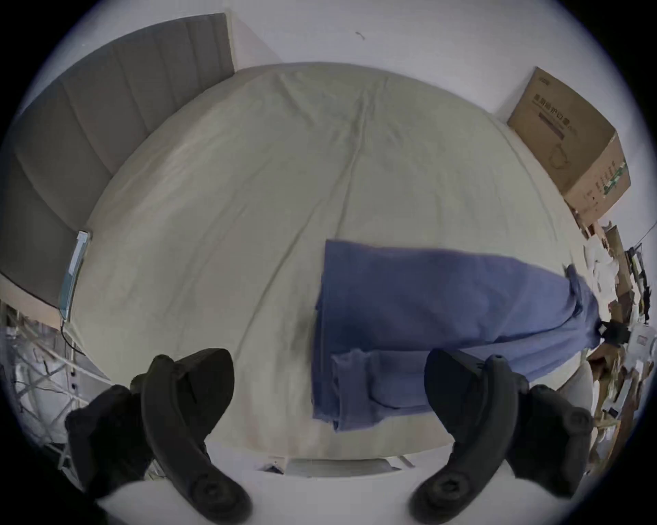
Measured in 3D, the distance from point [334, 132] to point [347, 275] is 9 in.
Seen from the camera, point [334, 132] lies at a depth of 11 in.
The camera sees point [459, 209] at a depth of 9 in.
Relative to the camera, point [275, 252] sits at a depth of 7 in.
